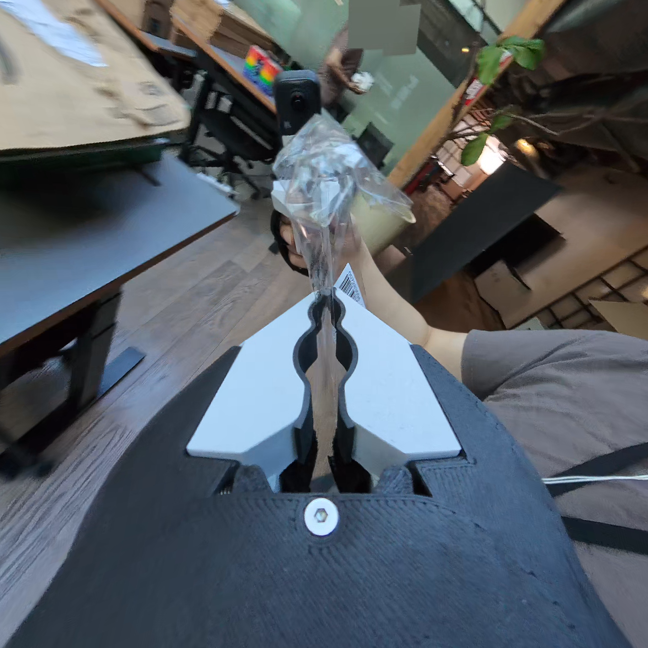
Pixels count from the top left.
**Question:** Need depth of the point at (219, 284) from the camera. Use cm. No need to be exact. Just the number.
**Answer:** 185

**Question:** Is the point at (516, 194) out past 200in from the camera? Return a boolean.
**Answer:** False

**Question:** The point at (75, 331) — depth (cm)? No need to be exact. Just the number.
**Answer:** 73

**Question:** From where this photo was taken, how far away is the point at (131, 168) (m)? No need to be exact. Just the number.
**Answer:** 0.71

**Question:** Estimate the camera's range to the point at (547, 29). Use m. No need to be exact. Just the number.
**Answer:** 2.59

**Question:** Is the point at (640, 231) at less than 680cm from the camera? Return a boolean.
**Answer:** True

